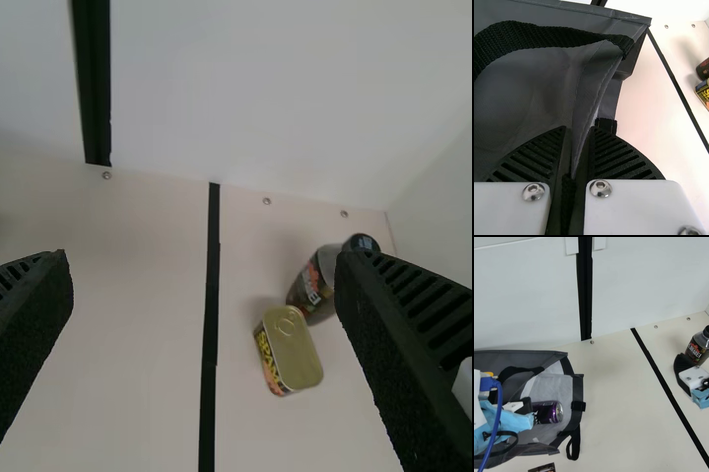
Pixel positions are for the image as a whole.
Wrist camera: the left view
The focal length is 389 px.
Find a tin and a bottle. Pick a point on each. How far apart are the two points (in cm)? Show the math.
Tin: pixel (290, 351), depth ~ 45.8 cm
Bottle: pixel (311, 285), depth ~ 46.0 cm
Offset across the image ~ 8.2 cm
Depth offset = 46.0 - 45.8 = 0.2 cm
Straight-line distance = sqrt(offset across the image**2 + depth offset**2) = sqrt(8.2**2 + 0.2**2) = 8.2 cm
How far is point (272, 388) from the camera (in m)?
0.46
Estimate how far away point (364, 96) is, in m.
0.50
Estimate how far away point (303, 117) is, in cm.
52.6
